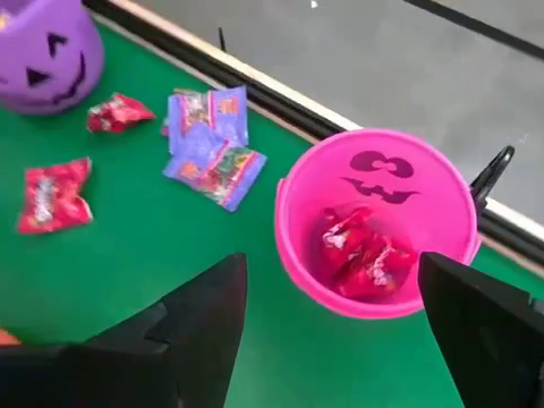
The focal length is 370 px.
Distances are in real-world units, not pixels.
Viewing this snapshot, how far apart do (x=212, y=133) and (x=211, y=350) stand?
14.97 inches

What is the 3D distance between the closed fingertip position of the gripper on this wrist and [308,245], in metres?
0.265

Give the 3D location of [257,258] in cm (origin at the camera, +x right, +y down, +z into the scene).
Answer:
(-1.4, 5.7, 38.9)

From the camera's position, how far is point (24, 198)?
447mm

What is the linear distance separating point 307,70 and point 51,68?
4.200ft

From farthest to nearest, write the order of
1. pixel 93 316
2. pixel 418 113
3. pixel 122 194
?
pixel 418 113
pixel 122 194
pixel 93 316

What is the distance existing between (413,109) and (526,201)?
539 millimetres

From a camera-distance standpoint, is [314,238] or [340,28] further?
[340,28]

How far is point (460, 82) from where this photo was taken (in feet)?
4.779

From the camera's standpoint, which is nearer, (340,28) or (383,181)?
(383,181)

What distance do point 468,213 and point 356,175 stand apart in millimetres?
114

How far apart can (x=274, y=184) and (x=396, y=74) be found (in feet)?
4.288

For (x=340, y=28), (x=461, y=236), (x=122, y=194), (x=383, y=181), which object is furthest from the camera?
(x=340, y=28)

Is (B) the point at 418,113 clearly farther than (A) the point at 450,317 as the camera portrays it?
Yes

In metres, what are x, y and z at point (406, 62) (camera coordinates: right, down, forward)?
(0.571, -0.599, 1.521)

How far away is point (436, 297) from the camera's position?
9.1 cm

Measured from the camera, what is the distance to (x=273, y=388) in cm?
34.0

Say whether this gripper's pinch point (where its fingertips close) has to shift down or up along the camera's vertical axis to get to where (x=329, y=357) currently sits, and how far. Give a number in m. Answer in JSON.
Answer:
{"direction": "down", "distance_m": 0.126}

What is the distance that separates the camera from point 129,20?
533mm

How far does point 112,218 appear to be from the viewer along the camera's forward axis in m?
0.425

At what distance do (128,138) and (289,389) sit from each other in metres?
0.338

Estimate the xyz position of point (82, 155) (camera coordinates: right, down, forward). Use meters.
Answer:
(-0.226, -0.058, 0.462)

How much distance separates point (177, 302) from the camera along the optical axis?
0.076 m

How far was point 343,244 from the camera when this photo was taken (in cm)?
34.8

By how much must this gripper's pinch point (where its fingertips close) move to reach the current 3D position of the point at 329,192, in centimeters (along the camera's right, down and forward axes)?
(3.7, -3.1, 25.5)

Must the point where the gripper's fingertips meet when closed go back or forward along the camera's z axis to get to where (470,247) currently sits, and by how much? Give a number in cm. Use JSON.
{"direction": "forward", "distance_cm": 14.5}

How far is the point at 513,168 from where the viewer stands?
128.4cm
